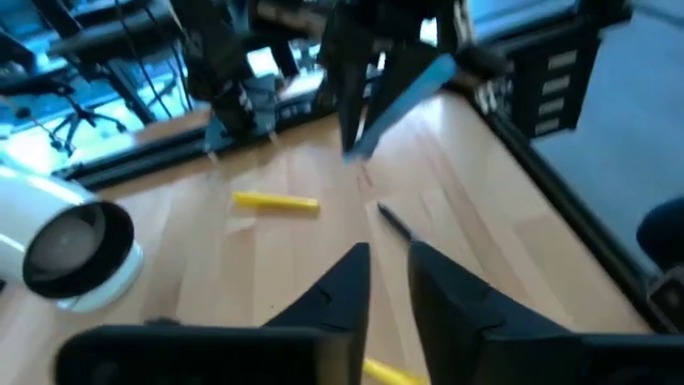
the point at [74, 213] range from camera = 36.5cm
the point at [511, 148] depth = 43.0cm
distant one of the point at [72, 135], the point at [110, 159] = the point at [72, 135]
